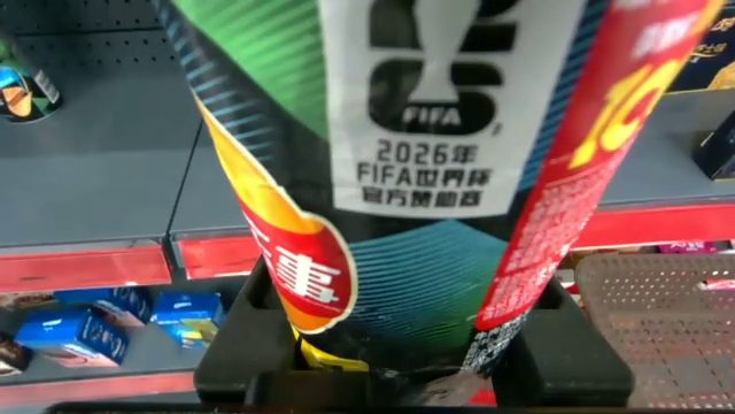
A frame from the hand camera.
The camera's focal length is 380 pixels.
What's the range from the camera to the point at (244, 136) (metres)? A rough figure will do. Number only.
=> 0.05
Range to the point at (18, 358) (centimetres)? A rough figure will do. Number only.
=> 63
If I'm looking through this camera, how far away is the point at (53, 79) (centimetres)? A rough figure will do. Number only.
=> 48
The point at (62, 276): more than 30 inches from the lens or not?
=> No.
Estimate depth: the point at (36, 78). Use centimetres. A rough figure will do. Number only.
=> 43
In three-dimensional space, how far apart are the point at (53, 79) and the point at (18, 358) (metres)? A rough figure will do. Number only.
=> 0.49
